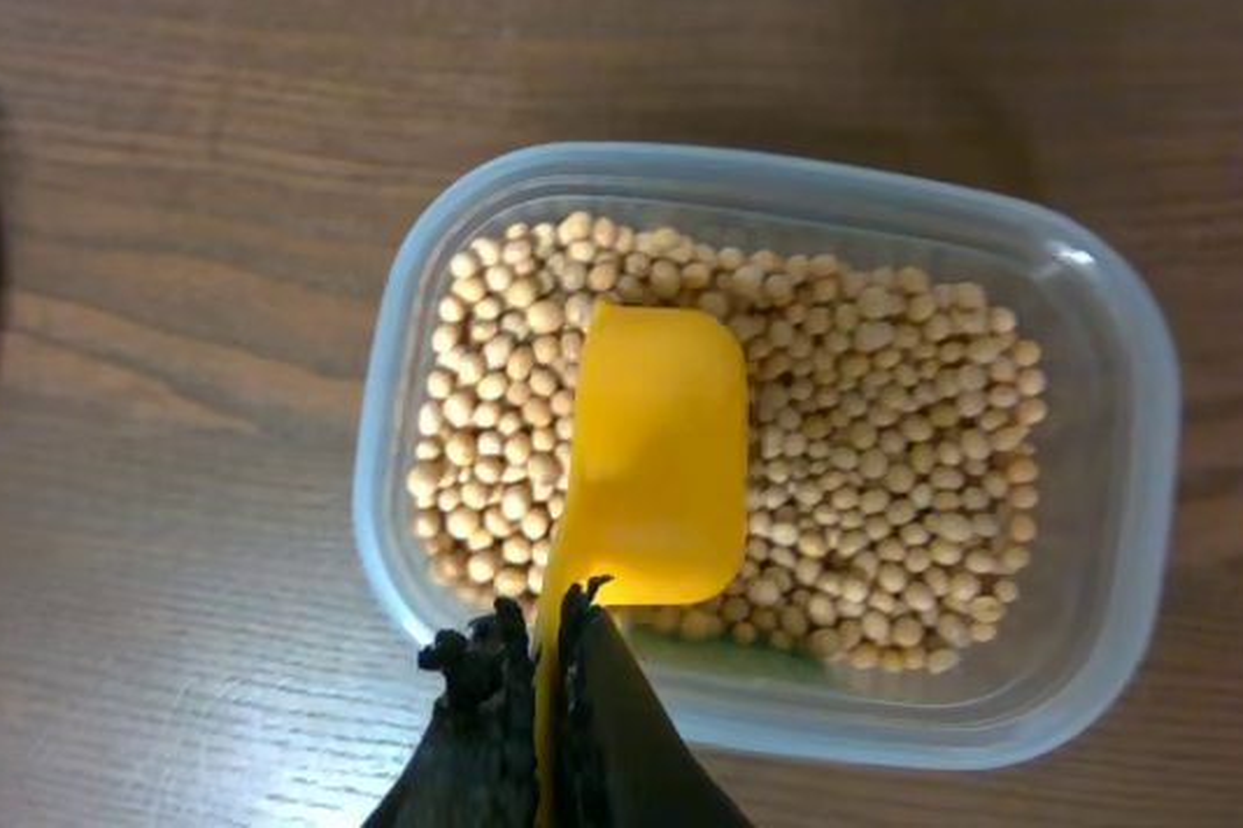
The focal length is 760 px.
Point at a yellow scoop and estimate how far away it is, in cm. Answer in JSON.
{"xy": [659, 466], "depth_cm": 14.5}
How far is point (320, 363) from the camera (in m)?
0.233
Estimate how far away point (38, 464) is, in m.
0.239
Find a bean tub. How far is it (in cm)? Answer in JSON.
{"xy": [1102, 457], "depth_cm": 15.3}
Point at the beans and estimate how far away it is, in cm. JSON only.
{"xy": [881, 503], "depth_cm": 17.7}
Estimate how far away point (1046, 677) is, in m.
0.150
